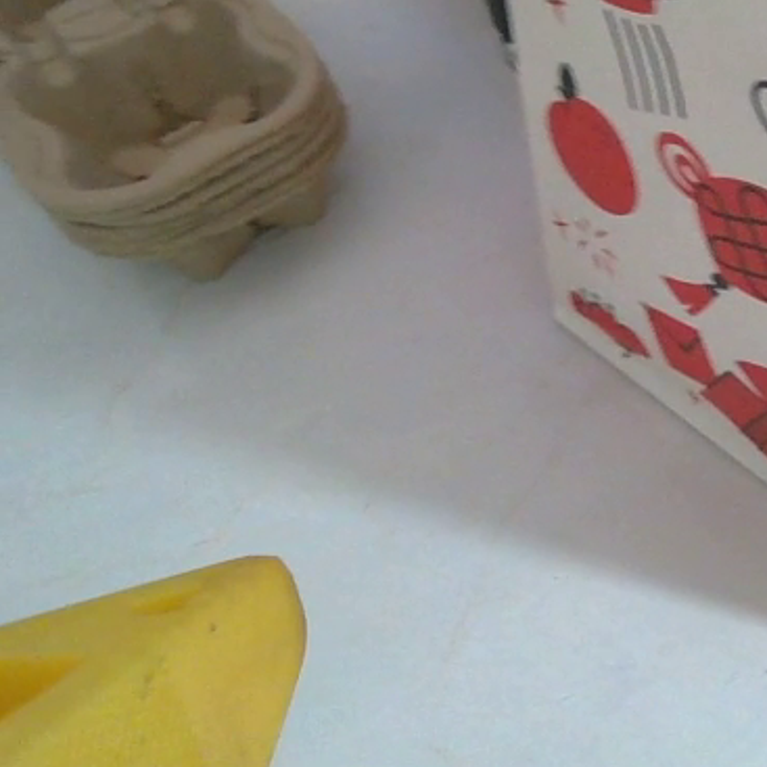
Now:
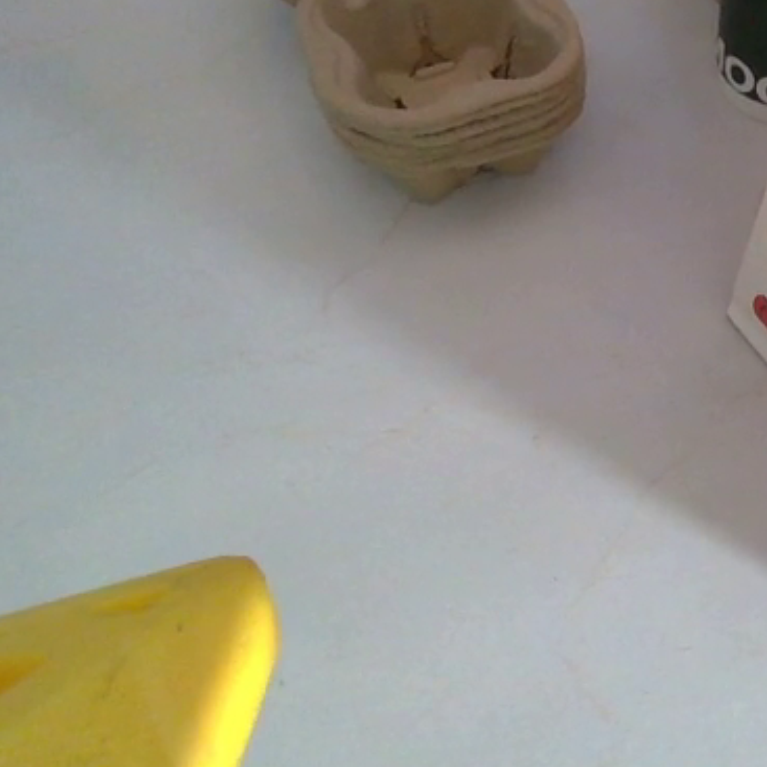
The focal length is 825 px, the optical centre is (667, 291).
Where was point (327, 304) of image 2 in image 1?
[107, 419]
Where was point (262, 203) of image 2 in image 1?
[17, 326]
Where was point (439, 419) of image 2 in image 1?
[254, 514]
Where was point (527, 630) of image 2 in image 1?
[386, 726]
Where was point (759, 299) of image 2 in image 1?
[573, 296]
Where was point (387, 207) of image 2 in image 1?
[164, 295]
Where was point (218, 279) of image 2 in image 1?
out of view
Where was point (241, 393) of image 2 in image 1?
[17, 548]
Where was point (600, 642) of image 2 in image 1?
[470, 717]
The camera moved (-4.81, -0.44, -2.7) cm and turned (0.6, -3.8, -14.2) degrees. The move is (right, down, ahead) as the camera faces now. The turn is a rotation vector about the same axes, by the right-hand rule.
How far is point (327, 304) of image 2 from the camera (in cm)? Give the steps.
Match in image 1: (107, 419)
Lens distortion: small
Without the rotation = (107, 419) rotated by (-0.6, 3.8, 14.2) degrees = (168, 293)
Disparity in x = 168 - 327 = -159 px
Pixels from centre = 168 - 667 = -499 px
Depth = (focal length * move right - pixels from centre * move ahead) / disparity = (825 * (-4.81) - (-499) * (-2.7)) / (-159) = (-3968.25 - 1347.3) / (-159) = -5315.55 / (-159) = 33.4 cm
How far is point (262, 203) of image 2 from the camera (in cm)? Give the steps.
Match in image 1: (17, 326)
Lens distortion: too large to triangulate
Depth by eye ≈ 35.4 cm
